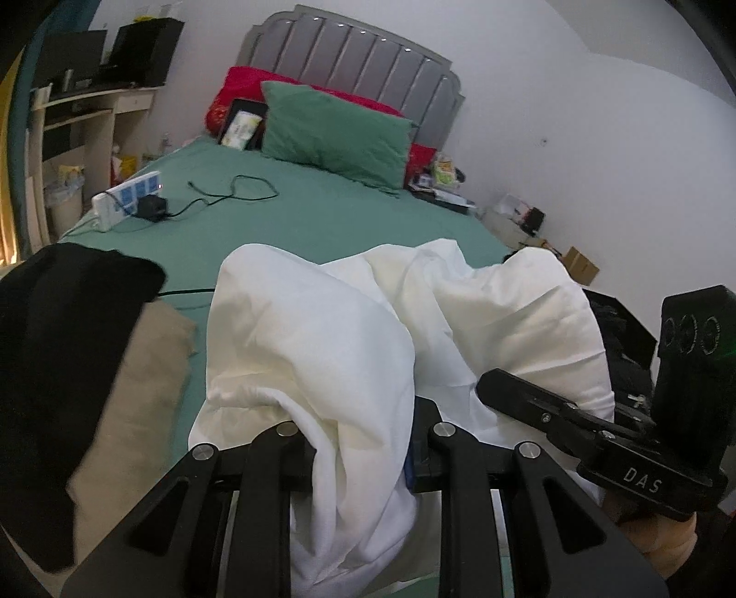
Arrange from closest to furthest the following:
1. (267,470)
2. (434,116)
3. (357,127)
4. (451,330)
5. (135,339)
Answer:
(267,470) → (451,330) → (135,339) → (357,127) → (434,116)

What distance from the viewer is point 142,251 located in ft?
1.182

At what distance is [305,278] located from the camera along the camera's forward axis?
0.109 metres

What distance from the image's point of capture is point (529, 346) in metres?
0.131

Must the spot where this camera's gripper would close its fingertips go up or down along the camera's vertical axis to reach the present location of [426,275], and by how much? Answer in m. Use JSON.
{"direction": "up", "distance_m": 0.048}

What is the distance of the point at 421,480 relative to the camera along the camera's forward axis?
2.57 inches

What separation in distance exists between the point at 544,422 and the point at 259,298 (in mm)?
134

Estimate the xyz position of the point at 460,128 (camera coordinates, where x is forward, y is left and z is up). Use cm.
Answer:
(172.4, -71.1, 127.2)

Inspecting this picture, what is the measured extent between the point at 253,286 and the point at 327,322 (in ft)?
0.105

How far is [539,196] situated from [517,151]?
0.466 metres

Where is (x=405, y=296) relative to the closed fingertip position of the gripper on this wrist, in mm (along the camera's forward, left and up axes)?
(7, -21, 38)

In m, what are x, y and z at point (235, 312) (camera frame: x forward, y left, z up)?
(0.100, 0.048, -0.004)

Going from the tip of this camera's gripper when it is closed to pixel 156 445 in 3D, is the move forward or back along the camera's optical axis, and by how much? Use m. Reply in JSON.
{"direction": "forward", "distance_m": 0.028}

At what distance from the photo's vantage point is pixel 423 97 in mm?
1477

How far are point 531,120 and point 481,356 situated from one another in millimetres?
2588

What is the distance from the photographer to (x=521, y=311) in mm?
132

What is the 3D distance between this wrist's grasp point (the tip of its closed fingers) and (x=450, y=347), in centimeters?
4.6

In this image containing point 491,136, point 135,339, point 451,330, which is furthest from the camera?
point 491,136

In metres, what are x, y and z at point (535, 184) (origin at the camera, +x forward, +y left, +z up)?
(2.111, -1.581, 1.077)

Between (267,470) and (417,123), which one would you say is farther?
(417,123)

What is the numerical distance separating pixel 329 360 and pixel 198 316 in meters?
0.307

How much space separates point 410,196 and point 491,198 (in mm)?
1378

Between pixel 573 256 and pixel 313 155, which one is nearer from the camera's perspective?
pixel 313 155

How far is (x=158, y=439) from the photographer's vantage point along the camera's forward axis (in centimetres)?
16.2

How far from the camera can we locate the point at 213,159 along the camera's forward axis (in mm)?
810

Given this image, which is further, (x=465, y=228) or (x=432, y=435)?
(x=465, y=228)

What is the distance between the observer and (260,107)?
98.1 centimetres
